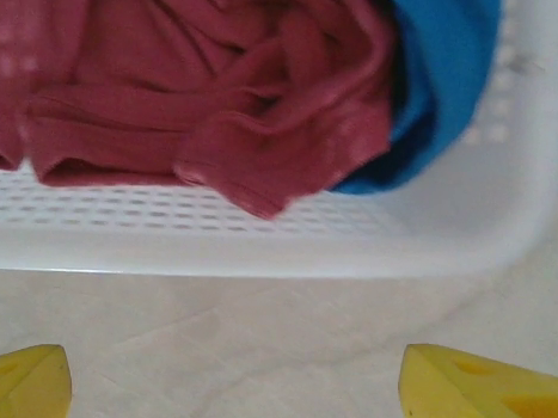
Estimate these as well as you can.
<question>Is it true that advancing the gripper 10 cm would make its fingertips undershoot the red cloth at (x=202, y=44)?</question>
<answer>Yes</answer>
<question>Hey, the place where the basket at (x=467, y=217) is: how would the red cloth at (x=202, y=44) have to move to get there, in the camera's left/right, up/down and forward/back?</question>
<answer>Right: 10.5 cm / down: 8.4 cm / back: 5.5 cm</answer>
